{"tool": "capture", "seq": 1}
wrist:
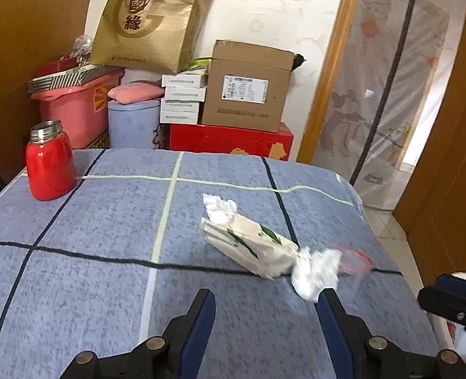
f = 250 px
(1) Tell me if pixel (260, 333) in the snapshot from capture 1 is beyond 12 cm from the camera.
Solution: Yes.
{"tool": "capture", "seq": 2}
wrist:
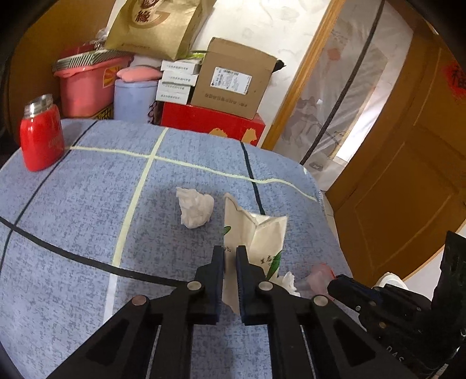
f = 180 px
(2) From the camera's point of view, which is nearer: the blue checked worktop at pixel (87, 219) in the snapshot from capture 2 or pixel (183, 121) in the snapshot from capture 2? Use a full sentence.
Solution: When the blue checked worktop at pixel (87, 219) in the snapshot from capture 2 and pixel (183, 121) in the snapshot from capture 2 are compared by distance to the camera, the closer is the blue checked worktop at pixel (87, 219) in the snapshot from capture 2.
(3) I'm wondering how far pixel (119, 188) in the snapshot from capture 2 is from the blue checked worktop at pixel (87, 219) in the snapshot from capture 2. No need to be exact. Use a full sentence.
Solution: The estimated distance from pixel (119, 188) in the snapshot from capture 2 to the blue checked worktop at pixel (87, 219) in the snapshot from capture 2 is 6 cm.
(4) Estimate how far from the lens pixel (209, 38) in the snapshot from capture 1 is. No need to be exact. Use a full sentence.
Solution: The estimated depth of pixel (209, 38) in the snapshot from capture 1 from the camera is 78 cm.
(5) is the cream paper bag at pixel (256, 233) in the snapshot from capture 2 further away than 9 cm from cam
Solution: Yes.
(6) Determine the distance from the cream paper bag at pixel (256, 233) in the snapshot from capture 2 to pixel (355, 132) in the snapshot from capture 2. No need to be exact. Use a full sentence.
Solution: Pixel (355, 132) in the snapshot from capture 2 lies at a distance from the cream paper bag at pixel (256, 233) in the snapshot from capture 2 of about 140 cm.
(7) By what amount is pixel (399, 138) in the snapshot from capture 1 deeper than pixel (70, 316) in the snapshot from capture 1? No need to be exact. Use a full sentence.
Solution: From the camera, pixel (399, 138) in the snapshot from capture 1 is more distant than pixel (70, 316) in the snapshot from capture 1 by 103 cm.
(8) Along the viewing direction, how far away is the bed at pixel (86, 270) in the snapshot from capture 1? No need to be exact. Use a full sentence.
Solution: The z-distance from the camera to the bed at pixel (86, 270) in the snapshot from capture 1 is 21 cm.
